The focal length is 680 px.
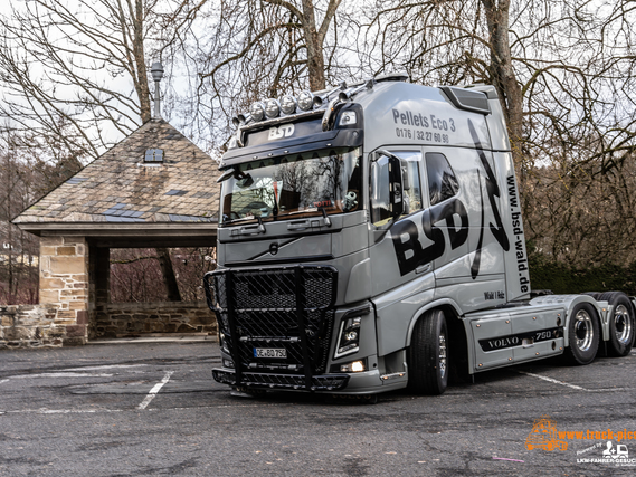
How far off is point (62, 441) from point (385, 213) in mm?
3661

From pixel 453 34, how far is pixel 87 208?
859cm

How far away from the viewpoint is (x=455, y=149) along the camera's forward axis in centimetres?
808

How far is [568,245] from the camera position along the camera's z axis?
61.8ft

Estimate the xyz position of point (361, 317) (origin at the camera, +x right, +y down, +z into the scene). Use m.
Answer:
(0.44, 0.80, 6.87)

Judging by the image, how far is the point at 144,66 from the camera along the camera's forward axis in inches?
955

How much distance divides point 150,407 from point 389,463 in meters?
3.43

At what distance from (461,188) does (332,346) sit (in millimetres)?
2499

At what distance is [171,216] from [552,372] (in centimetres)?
882

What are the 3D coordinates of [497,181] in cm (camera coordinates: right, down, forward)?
(225, -71, 858)

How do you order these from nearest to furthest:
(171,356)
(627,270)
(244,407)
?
(244,407)
(171,356)
(627,270)

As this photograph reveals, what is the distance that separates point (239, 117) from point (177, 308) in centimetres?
1071

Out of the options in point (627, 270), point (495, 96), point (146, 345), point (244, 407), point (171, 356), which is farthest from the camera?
point (627, 270)

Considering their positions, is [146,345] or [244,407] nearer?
[244,407]

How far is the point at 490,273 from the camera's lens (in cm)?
828

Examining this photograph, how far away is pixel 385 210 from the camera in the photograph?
275 inches

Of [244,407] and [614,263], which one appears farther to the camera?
[614,263]

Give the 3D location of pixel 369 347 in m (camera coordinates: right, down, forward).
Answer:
(0.52, 1.10, 6.88)

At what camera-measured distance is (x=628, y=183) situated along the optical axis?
18016 mm

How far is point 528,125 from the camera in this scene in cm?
1567

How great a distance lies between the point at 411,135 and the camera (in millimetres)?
7612

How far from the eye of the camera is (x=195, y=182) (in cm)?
1655
